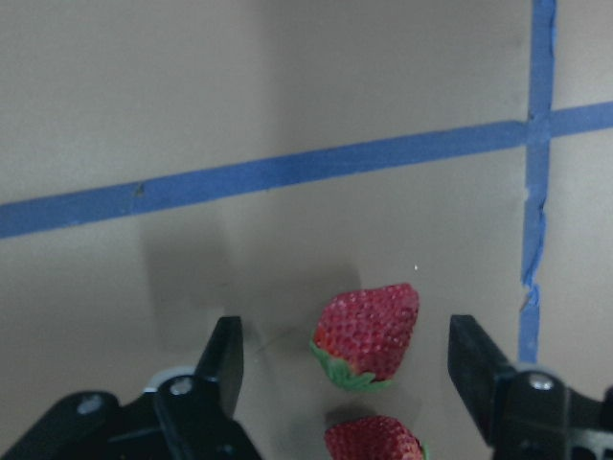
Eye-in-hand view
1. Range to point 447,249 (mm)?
Roughly 167 mm.
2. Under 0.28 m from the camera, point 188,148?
Yes.
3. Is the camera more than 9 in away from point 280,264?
No.
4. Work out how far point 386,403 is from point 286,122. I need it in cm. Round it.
Roughly 12 cm.
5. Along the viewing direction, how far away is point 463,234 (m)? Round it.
Roughly 0.17 m.
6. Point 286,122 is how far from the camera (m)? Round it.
Roughly 0.14 m.
